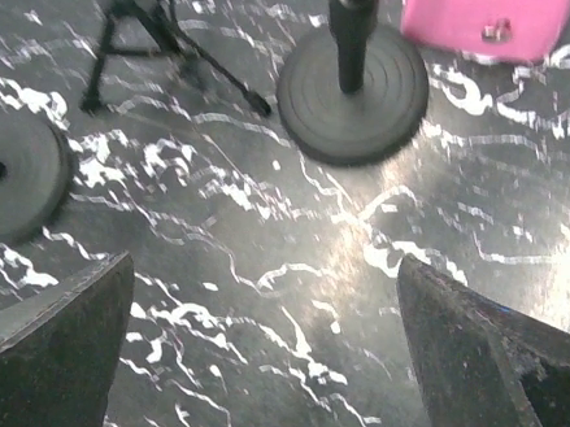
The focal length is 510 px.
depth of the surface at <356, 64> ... 0.324 metres.
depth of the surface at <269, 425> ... 0.345 metres.
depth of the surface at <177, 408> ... 0.359 metres.
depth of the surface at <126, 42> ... 0.438 metres.
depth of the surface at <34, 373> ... 0.088 metres.
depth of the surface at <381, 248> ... 0.357 metres.
